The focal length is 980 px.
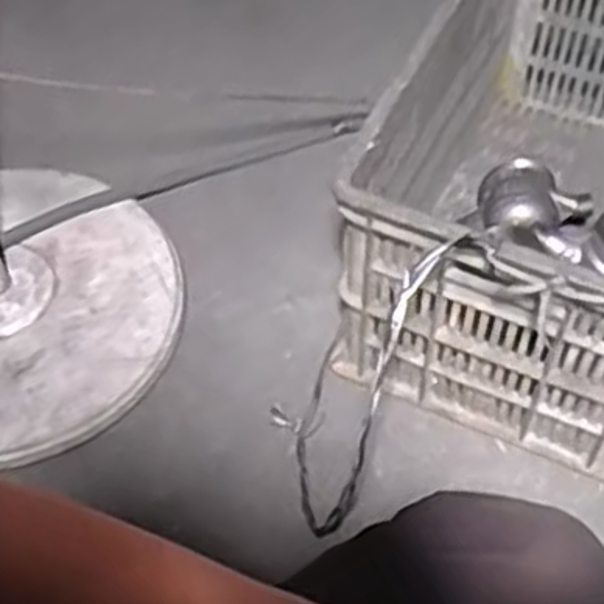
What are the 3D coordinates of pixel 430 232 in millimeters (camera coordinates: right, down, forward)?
(98, -51, 768)

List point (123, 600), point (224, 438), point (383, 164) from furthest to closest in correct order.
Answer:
point (224, 438) > point (383, 164) > point (123, 600)

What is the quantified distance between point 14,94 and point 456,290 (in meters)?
0.62

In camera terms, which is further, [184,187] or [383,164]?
[184,187]

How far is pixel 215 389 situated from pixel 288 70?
66.4cm

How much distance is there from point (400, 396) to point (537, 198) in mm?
239

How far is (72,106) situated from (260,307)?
0.36m

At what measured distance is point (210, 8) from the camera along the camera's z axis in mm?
1437

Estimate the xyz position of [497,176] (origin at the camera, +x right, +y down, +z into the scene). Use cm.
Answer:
(19.7, -12.4, 102.1)

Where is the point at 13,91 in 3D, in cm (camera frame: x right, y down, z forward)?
(-33.2, -23.9, 115.2)

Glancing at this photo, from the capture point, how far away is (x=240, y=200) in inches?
44.50

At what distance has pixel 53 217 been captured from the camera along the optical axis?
1064 mm

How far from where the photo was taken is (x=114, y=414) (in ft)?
3.12

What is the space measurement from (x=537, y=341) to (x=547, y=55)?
0.44 meters

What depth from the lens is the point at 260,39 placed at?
1.47 metres

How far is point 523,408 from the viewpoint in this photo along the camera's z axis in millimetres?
898

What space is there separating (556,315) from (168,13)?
0.85 m

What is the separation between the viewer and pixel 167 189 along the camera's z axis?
1.14m

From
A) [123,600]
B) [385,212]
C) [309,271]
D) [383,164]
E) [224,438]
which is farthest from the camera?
[309,271]

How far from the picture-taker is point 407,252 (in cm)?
82.6

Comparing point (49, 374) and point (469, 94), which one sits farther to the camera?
point (469, 94)

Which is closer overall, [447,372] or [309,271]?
[447,372]

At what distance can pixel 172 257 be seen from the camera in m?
1.05
